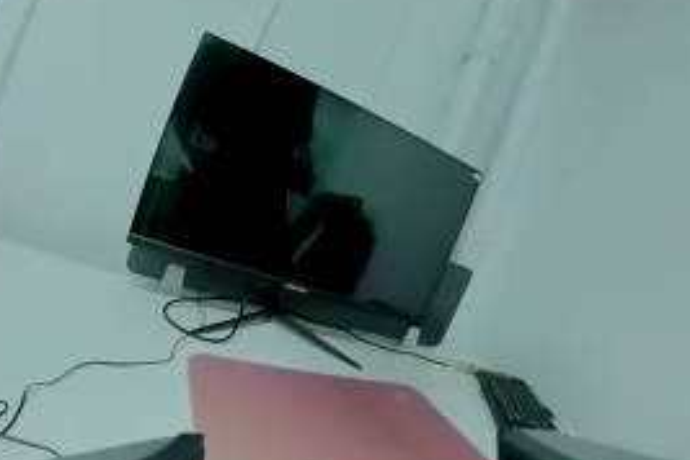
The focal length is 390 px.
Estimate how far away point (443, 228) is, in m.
0.835
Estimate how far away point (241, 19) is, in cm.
76.7
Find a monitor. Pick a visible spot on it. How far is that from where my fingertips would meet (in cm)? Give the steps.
Where the fingertips would meet: pixel (397, 425), depth ≈ 11.0 cm
Monitor: pixel (285, 184), depth ≈ 67.4 cm
Ahead = object depth - fingertip depth = 67.4 - 11.0 = 56.4 cm
Right of the fingertips ≈ -15.9 cm
Down from the fingertips ≈ -16.2 cm
Straight-line distance = √(ahead² + right² + down²) = √(56.4² + (-15.9)² + (-16.2)²) = 60.8 cm
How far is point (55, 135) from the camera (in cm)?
65.2
